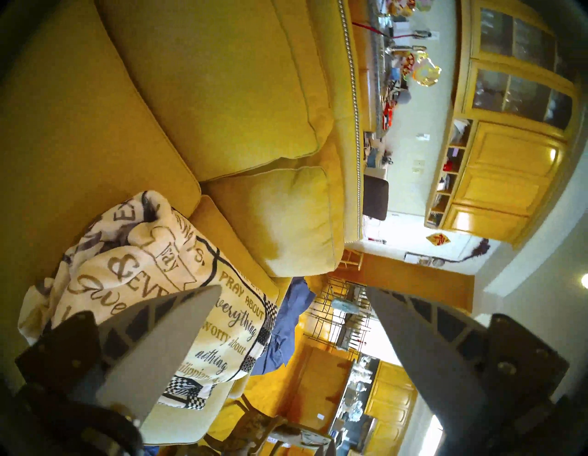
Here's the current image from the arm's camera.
Question: What's the distance to the point at (x=374, y=335) from the camera position?
Answer: Roughly 476 centimetres.

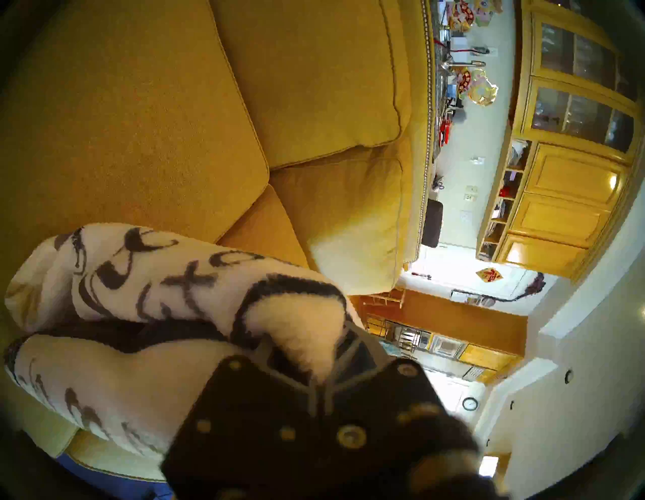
Question: What's the distance to the point at (x=144, y=135) from the camera position?
Answer: Roughly 26 centimetres.

